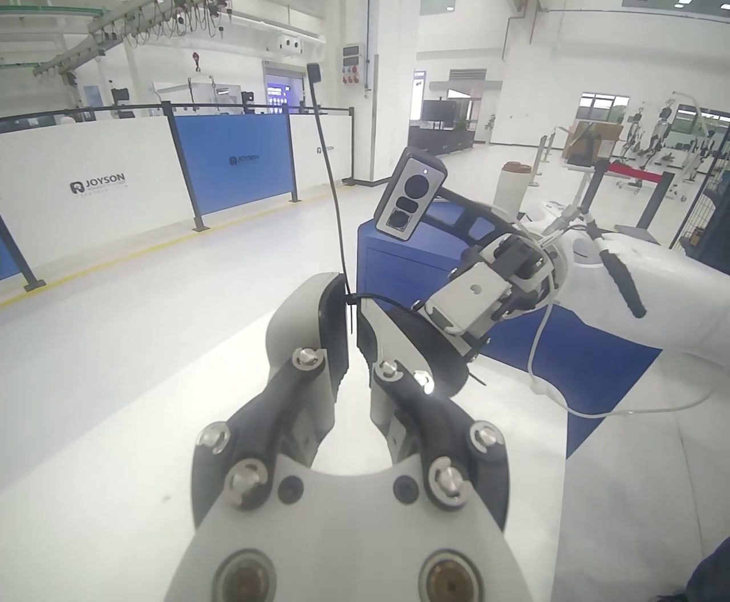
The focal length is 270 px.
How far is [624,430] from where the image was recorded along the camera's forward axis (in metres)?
1.090

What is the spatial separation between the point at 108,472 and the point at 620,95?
7.409m

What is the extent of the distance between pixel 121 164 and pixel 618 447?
3.764 meters

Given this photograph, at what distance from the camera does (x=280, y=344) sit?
0.101 meters

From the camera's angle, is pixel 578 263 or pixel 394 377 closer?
pixel 394 377

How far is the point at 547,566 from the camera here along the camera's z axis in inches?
10.45

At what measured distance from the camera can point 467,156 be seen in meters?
5.324

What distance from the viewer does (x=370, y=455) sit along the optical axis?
369 millimetres

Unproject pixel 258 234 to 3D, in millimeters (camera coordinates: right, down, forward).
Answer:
(-1008, -699, 2839)

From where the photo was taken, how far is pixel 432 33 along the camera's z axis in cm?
508.8

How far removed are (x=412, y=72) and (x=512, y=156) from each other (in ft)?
8.516

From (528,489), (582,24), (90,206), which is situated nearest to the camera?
(528,489)

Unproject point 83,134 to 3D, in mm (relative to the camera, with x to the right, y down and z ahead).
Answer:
(-2134, -1306, 1959)

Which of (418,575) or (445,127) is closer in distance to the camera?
(418,575)

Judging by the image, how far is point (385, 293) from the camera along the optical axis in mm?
694

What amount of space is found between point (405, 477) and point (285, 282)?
2035 millimetres

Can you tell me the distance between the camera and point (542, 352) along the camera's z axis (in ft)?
1.737
